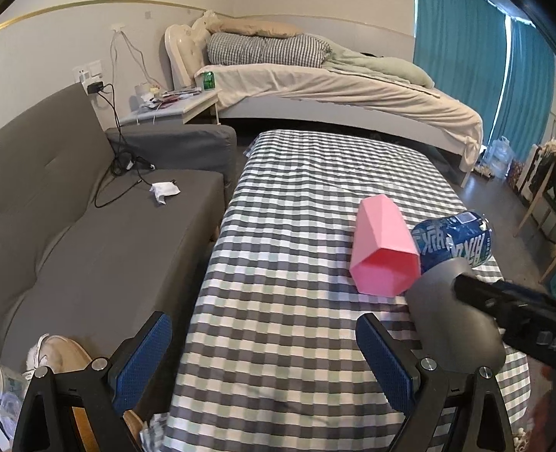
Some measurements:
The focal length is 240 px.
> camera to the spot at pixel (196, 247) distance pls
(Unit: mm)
612
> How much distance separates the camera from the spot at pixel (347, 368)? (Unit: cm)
15.6
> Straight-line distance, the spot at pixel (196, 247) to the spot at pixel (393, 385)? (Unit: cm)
60.8
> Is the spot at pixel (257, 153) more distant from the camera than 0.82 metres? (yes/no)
no
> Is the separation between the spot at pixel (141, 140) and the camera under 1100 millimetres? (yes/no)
yes
